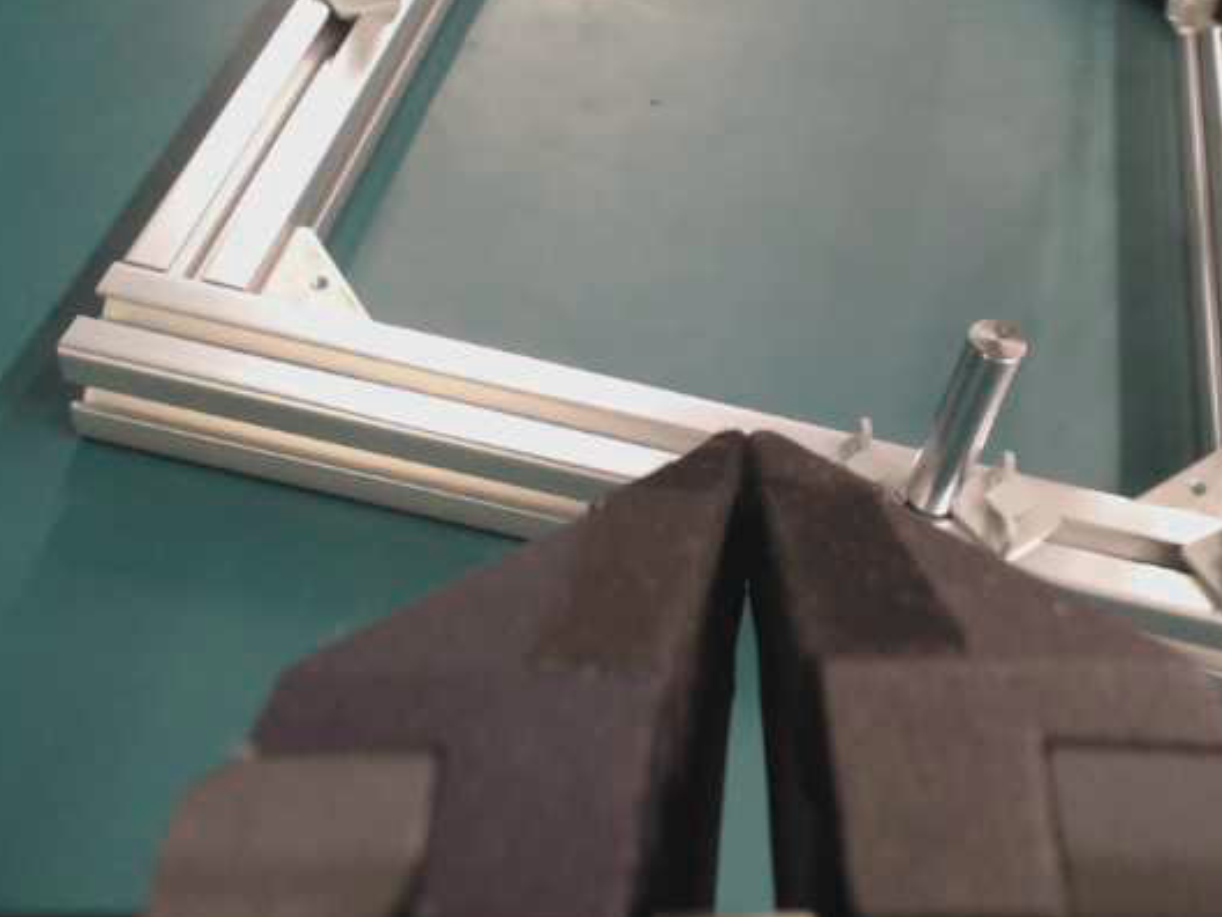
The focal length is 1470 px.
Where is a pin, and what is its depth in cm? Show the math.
Position in the image: (968, 415)
Edge pixels: (939, 409), (992, 430)
Apparent size = √((992 − 939)² + (430 − 409)²) = 57 px
Real size ≈ 1.2 cm
Depth = focal length × real size ÷ apparent size = 1470 × 1.2 ÷ 57 = 30.9 cm
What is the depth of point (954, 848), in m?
0.07
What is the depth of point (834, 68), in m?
0.49
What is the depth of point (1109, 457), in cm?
39.2
